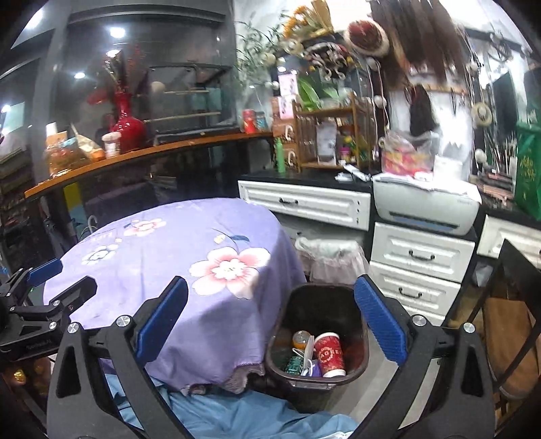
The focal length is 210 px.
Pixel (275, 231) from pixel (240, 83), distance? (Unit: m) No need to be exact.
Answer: 1.44 metres
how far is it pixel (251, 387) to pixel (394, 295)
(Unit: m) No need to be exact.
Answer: 0.70 metres
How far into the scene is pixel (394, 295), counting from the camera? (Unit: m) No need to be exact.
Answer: 0.74 metres
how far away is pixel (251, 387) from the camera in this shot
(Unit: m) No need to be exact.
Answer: 0.34 metres
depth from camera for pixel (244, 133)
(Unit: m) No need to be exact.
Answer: 1.28 metres
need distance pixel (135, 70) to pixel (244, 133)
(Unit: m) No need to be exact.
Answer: 0.89 metres
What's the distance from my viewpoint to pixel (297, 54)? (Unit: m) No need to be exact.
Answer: 1.00 metres
